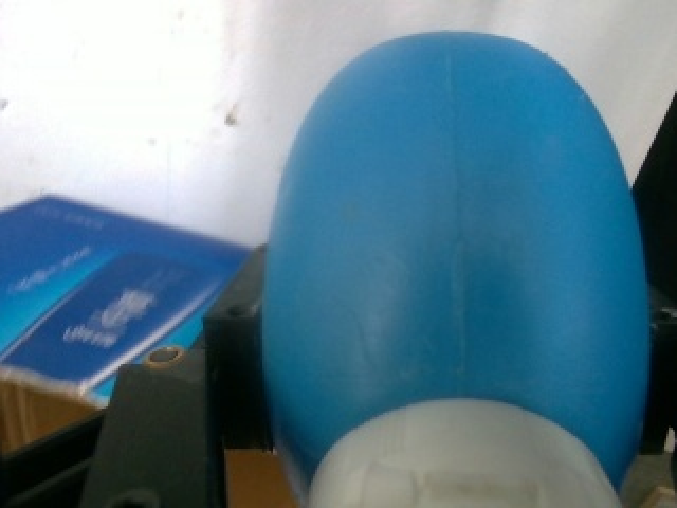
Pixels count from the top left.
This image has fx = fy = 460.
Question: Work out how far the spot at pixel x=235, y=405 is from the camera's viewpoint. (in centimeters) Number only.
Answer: 8

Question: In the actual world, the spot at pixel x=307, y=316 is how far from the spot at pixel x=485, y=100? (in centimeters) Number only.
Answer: 4

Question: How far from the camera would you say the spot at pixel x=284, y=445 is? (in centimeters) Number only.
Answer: 7

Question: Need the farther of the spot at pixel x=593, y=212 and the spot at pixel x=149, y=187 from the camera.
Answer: spot at pixel x=149, y=187

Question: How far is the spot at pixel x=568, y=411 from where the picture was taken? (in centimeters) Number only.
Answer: 6

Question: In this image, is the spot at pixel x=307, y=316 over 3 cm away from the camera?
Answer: Yes.

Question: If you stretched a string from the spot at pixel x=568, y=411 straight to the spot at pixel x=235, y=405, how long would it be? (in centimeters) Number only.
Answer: 5

